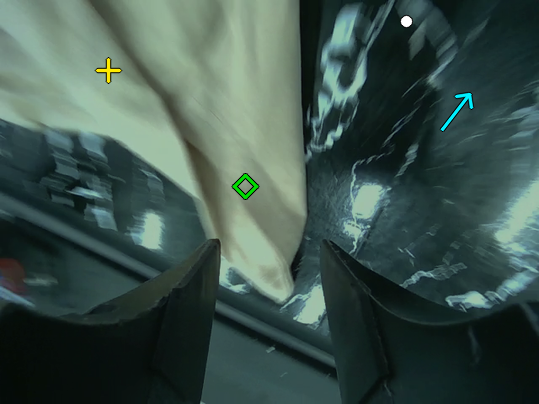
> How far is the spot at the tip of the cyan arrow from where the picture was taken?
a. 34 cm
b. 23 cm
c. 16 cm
c
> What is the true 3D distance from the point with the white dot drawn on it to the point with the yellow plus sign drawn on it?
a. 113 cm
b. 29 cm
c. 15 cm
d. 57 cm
c
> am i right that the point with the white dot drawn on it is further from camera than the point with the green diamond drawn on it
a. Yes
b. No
b
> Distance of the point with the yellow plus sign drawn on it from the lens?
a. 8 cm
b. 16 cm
b
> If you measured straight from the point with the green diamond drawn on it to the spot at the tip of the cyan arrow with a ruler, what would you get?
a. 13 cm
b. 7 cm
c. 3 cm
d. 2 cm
a
